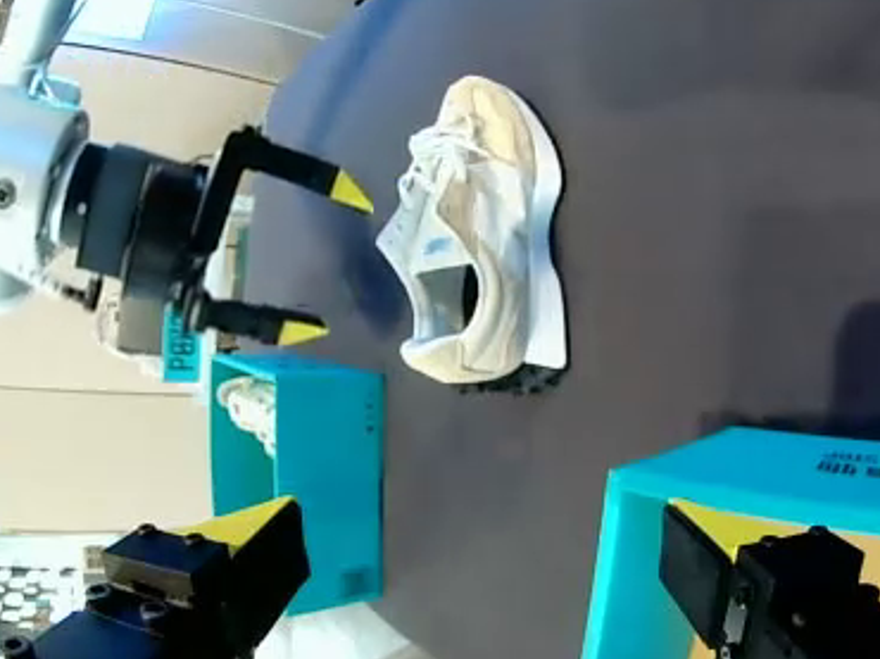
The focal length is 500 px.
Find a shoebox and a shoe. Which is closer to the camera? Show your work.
Shoebox: at (327, 467), depth: about 54.0 cm
Shoe: at (464, 241), depth: about 35.2 cm
Comparison: 35.2 < 54.0
Answer: shoe
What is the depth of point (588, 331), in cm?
38.5
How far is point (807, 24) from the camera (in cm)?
25.1
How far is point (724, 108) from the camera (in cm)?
30.4
